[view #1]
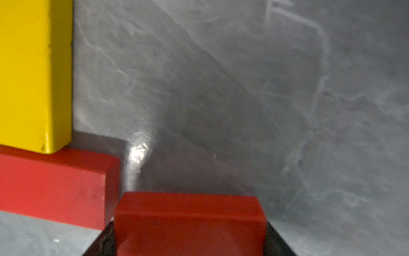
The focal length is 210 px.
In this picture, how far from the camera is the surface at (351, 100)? 9.4 centimeters
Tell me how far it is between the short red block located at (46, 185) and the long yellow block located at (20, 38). 5.8 centimeters
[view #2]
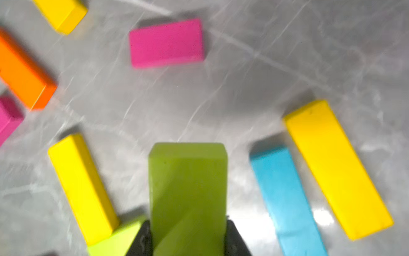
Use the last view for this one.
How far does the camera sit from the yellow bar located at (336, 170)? 16.0 centimeters
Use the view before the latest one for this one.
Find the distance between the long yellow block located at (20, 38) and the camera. 6.9 centimeters
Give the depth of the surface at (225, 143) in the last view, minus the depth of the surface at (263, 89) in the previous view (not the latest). 8.7 centimeters
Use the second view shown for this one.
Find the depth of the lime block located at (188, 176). 7.8 centimeters
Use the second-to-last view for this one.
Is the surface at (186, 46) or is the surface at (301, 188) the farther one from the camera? the surface at (301, 188)
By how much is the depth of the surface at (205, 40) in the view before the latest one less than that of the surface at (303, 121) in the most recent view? 7.4 centimeters
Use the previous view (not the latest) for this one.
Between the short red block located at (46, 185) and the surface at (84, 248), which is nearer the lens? the short red block located at (46, 185)
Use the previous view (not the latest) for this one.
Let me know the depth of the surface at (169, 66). 8.7 centimeters
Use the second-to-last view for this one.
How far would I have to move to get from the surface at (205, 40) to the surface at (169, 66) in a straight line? 1.8 centimeters
